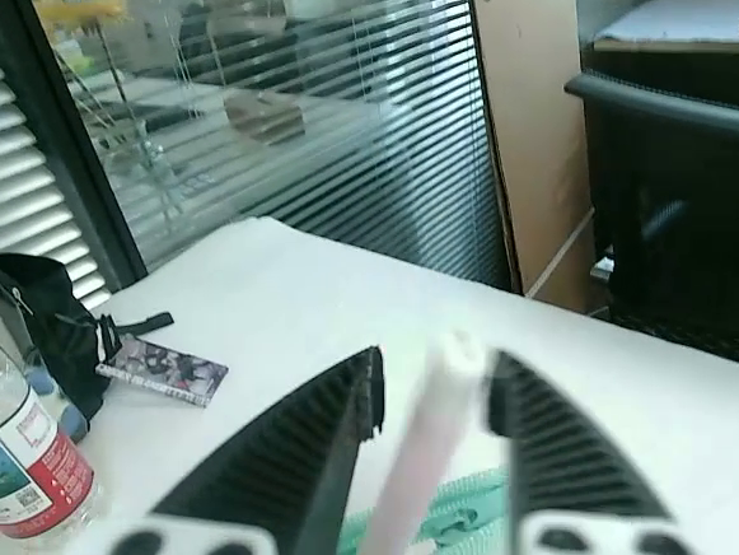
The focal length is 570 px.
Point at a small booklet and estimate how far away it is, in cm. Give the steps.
Pixel: (163, 368)
Edge pixels: (115, 354), (218, 387)
Size in pixels = √((218 − 115)² + (387 − 354)²) = 108 px
Actual size ≈ 9.7 cm
Depth = focal length × actual size ÷ size in pixels = 570 × 9.7 ÷ 108 = 51.2 cm
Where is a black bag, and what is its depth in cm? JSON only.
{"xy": [51, 323], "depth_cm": 44.5}
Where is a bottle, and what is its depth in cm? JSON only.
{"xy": [32, 465], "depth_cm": 35.2}
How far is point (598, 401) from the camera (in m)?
0.456
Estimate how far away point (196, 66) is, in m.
0.689
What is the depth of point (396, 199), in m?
1.014
